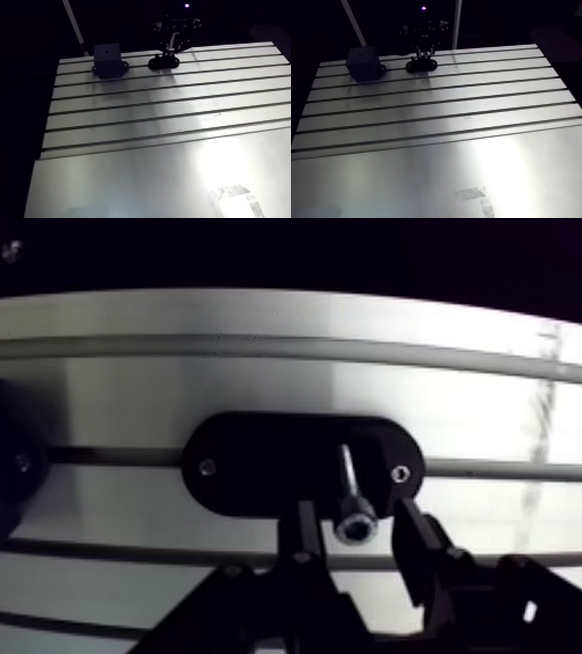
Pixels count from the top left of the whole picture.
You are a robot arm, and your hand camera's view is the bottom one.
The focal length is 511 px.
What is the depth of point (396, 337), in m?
0.204
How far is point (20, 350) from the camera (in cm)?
21.0
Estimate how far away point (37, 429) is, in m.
0.217
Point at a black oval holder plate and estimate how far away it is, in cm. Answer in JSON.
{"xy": [251, 463], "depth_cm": 21.3}
